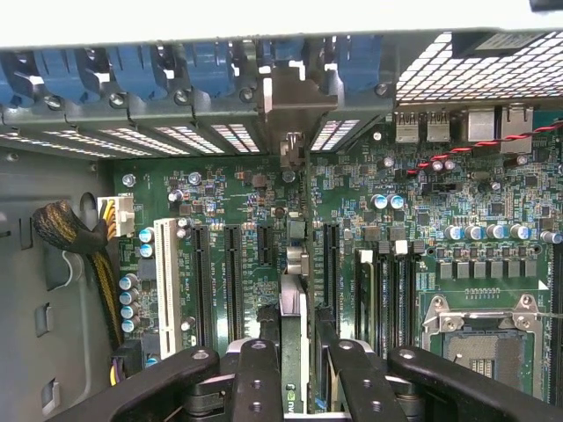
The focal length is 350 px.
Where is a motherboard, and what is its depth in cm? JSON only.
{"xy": [433, 258], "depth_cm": 21.6}
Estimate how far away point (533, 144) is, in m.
0.212
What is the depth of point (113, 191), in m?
0.229
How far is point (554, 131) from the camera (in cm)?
21.0
